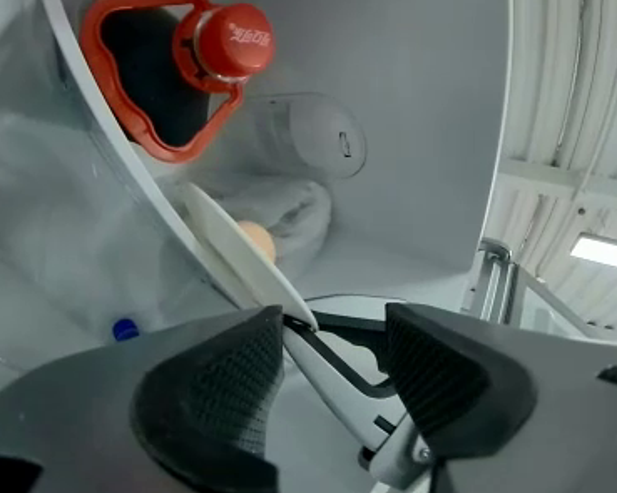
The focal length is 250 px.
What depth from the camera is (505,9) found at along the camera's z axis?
0.094m

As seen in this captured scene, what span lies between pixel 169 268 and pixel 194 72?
1.359ft

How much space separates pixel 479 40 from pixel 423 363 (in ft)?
0.725

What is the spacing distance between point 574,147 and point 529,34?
77.5cm

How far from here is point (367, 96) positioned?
0.221 m

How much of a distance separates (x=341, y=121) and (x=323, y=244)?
0.235 meters

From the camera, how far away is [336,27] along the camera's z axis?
0.586ft

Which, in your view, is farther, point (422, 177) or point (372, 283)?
point (372, 283)

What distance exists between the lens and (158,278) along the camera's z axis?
1.398ft

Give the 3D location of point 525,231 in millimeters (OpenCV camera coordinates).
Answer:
(1789, -33, 1665)

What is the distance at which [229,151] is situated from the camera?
1.357 feet

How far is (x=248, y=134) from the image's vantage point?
37.7 cm

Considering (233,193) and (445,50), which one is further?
(233,193)

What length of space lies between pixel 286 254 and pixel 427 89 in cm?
27.8

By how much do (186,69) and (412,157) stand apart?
0.237 meters

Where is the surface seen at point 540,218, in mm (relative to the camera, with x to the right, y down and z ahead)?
(1767, -122, 1466)

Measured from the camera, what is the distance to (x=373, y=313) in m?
0.176

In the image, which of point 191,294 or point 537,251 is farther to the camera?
point 537,251

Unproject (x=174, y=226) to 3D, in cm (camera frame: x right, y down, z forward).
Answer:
(-7.7, -0.9, 14.1)

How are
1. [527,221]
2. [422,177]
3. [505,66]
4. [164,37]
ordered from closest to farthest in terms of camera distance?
[164,37], [505,66], [422,177], [527,221]

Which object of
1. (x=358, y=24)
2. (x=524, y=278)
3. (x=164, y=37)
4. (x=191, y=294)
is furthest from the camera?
(x=191, y=294)

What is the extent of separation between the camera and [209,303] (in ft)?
1.481

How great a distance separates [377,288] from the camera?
378 millimetres
